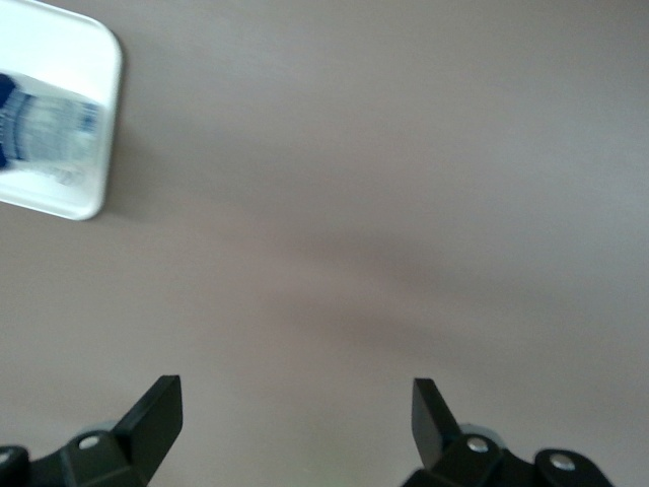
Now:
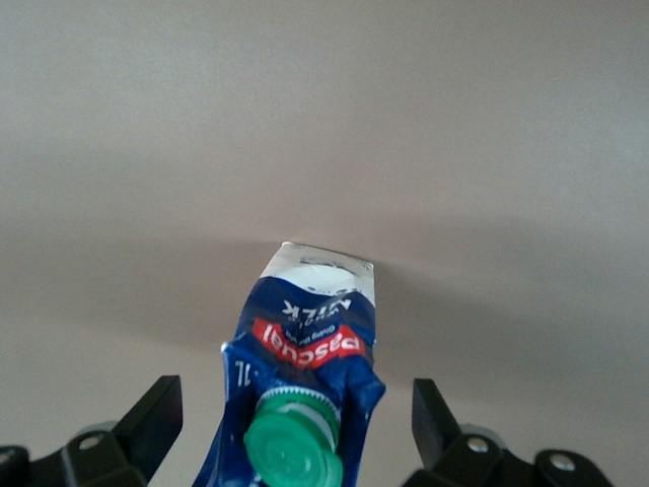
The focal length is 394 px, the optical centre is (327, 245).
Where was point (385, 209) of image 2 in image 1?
[529, 151]
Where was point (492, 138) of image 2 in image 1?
[605, 113]
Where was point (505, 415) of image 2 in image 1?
[571, 304]
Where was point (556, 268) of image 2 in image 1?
[624, 205]
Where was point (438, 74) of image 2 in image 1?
[582, 66]
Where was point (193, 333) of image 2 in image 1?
[373, 225]
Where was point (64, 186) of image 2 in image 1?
[305, 102]
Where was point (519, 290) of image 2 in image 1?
[599, 217]
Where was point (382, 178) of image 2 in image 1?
[532, 130]
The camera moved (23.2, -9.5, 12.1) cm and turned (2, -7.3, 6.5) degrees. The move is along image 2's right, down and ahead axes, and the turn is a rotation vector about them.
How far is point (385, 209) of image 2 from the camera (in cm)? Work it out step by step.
Same point in image 1: (529, 151)
Lens distortion: small
Corrected for the turn = (529, 151) rotated by (-2, 7.3, -6.5) degrees = (582, 132)
Disparity in x = 582 - 385 = 197 px
Pixels from centre = 582 - 327 = 255 px
Depth = (focal length · move right - pixels from centre · move ahead) / disparity = (394 · 23.2 - 255 · 12.1) / 197 = (9140.8 - 3085.5) / 197 = 6055.3 / 197 = 30.7 cm
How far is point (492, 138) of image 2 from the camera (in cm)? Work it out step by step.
Same point in image 1: (605, 113)
Lens distortion: small
Corrected for the turn = (605, 113) rotated by (-2, 7.3, -6.5) degrees = (665, 79)
Disparity in x = 665 - 492 = 173 px
Pixels from centre = 665 - 327 = 338 px
Depth = (focal length · move right - pixels from centre · move ahead) / disparity = (394 · 23.2 - 338 · 12.1) / 173 = (9140.8 - 4089.8) / 173 = 5051 / 173 = 29.2 cm
